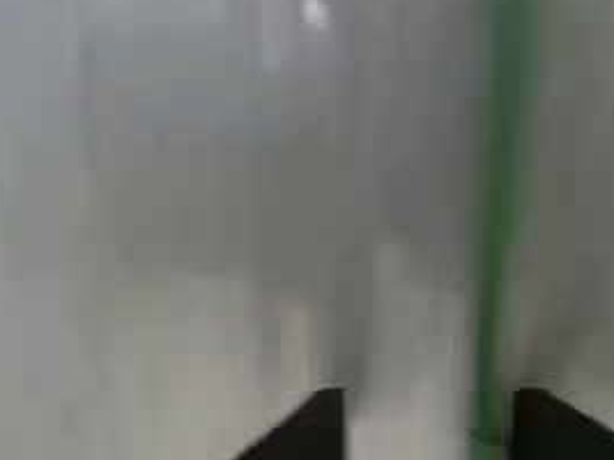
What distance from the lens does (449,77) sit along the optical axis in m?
0.097

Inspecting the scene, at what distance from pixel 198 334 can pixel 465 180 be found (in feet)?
0.156

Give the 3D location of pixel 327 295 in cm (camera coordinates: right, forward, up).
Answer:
(0.3, 11.1, -1.0)

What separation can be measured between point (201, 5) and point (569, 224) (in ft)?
0.187

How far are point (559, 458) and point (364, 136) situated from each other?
4.8 centimetres

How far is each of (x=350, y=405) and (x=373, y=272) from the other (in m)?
0.024

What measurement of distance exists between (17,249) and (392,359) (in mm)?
60

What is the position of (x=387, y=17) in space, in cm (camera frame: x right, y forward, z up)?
(1.0, 9.6, 2.7)

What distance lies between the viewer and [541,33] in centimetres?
9.3

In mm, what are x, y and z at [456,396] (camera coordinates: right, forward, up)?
(24, 115, -26)

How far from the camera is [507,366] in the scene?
0.365 ft

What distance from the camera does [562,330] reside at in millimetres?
108

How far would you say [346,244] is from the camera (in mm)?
108

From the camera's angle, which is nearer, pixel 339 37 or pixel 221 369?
pixel 339 37

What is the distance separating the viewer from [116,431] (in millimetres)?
127

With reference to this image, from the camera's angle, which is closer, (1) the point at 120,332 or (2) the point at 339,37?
(2) the point at 339,37

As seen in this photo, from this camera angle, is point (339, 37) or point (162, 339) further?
point (162, 339)

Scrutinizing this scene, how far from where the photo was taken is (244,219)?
0.357 feet

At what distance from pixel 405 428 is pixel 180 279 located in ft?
0.142

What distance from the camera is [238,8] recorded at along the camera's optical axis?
3.87 inches

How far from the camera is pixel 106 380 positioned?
0.123 m
